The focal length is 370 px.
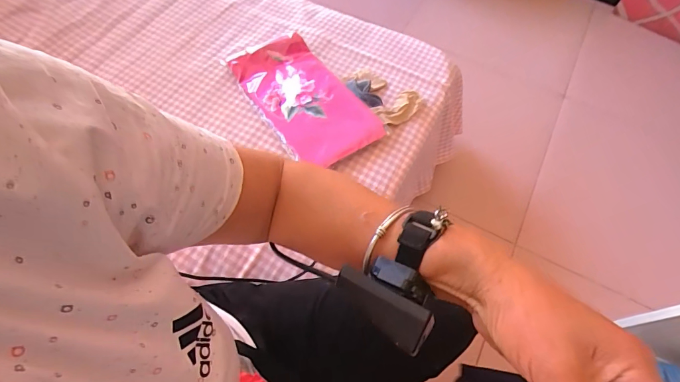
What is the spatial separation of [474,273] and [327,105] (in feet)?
1.821

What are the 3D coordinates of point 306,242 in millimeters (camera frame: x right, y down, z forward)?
(-29, 44, 318)

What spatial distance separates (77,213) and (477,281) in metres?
0.217

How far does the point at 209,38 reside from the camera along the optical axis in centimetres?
84.1

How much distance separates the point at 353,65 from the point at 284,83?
0.161m

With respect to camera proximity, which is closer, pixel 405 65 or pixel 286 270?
pixel 286 270

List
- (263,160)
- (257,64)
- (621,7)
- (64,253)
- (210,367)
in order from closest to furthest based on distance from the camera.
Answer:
1. (64,253)
2. (210,367)
3. (263,160)
4. (257,64)
5. (621,7)

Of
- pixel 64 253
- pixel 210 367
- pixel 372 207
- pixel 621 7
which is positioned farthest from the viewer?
pixel 621 7

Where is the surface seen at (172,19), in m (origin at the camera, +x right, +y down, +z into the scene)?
(-0.384, -0.394, 0.862)

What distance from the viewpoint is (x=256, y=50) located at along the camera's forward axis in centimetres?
79.7

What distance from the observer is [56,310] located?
158mm

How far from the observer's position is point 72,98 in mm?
171

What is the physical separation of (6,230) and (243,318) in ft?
1.132

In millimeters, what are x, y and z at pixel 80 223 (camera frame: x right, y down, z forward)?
(-110, 14, 158)

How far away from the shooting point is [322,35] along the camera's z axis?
0.847 meters

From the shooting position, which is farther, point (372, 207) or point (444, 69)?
point (444, 69)

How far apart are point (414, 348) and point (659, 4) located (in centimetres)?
165.0

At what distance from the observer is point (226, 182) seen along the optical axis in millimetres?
258

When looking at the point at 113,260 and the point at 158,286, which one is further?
the point at 158,286

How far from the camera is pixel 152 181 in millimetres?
197

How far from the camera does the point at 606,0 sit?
58.34 inches

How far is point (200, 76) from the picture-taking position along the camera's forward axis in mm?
788

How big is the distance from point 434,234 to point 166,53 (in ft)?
2.541
